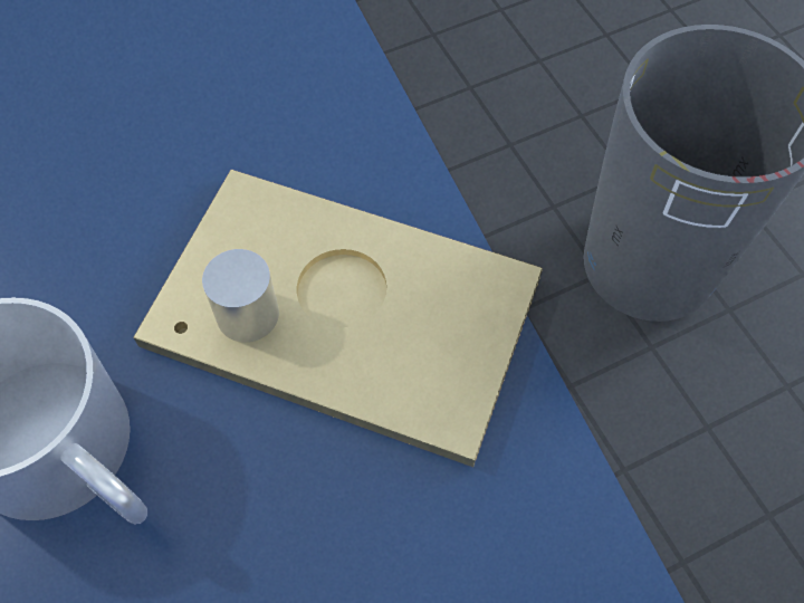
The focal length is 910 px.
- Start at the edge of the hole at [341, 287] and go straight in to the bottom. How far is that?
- 6 mm
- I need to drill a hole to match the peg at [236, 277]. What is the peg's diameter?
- 35 mm
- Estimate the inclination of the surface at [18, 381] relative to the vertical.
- 90°
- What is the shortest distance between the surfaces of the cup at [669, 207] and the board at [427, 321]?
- 27 mm
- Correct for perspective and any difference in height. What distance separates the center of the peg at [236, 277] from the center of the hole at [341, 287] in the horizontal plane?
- 54 mm
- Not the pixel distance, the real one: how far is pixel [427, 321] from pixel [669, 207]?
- 147 mm
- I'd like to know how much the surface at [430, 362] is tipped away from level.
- 0°
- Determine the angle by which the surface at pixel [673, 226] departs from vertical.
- 3°
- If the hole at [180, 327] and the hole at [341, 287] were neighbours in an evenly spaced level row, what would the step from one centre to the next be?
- 91 mm
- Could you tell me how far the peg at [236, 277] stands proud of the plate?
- 40 mm
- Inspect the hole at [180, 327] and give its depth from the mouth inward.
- 8 mm
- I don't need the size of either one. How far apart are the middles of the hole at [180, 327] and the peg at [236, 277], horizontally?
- 37 mm
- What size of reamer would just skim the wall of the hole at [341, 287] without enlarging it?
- 51 mm
